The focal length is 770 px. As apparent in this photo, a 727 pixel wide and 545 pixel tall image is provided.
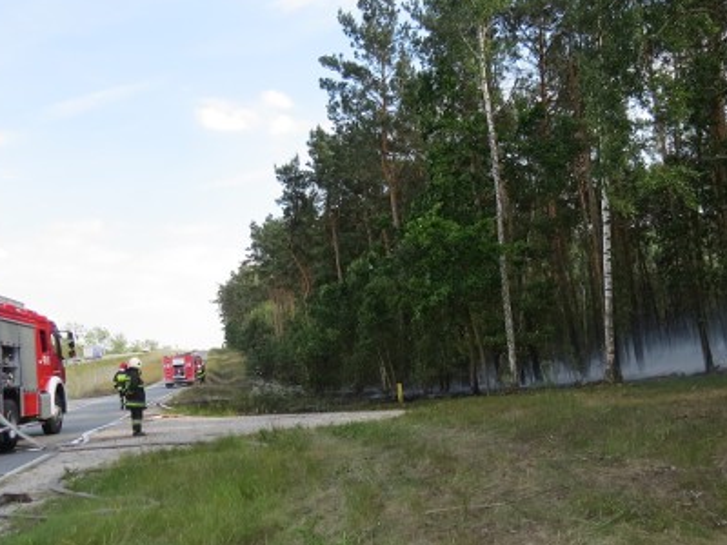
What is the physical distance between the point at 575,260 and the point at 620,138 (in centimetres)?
1734

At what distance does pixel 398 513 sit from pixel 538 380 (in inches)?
1010

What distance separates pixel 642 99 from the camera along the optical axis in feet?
66.5

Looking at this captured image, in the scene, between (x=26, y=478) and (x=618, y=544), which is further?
(x=26, y=478)

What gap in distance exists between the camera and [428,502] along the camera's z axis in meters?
8.17

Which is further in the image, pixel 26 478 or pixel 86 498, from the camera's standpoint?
pixel 26 478

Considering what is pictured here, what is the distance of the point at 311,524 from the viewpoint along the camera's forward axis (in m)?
7.33

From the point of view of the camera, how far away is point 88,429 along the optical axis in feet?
76.5

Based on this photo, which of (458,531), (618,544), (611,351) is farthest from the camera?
(611,351)

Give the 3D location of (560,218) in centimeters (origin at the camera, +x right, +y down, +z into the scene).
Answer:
(831, -224, 3224)

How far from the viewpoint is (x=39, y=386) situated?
67.1ft

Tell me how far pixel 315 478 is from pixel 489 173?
69.2ft

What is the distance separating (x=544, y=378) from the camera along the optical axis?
32016 mm

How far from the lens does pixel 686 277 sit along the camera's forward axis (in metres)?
27.1

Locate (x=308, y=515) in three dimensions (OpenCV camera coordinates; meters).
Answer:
(-0.58, 2.56, 8.05)

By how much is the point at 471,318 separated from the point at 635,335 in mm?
6692

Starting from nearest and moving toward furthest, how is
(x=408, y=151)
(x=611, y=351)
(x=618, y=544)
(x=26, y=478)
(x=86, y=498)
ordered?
(x=618, y=544), (x=86, y=498), (x=26, y=478), (x=611, y=351), (x=408, y=151)

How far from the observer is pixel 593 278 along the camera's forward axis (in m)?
31.1

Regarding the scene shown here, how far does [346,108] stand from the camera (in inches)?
1368

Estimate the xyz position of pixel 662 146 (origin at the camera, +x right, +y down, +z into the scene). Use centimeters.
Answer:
(987, -415, 2522)

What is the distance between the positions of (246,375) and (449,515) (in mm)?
60646

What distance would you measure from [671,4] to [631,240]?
18.1 m
